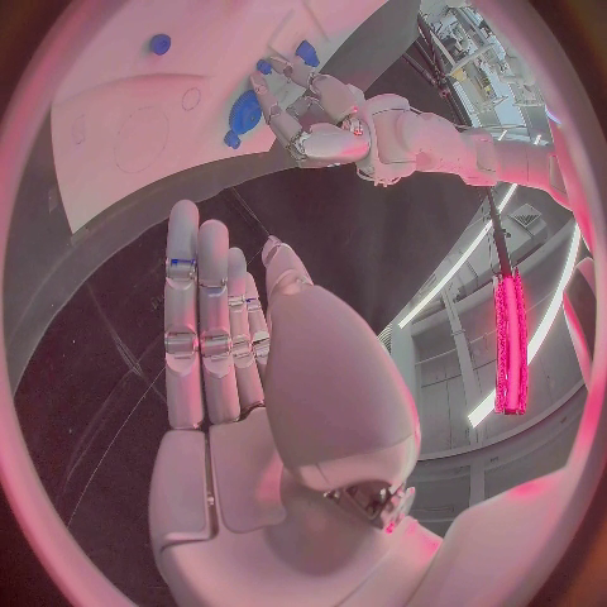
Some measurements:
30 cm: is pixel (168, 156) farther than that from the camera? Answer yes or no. no
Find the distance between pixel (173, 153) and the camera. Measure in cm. About 12.6 cm.
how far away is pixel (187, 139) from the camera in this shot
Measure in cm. About 12.8 cm.
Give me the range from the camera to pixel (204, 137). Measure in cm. About 14.2 cm.
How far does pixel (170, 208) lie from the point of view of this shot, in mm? Maybe 200 mm.
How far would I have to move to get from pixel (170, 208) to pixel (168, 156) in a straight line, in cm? 9.7 cm
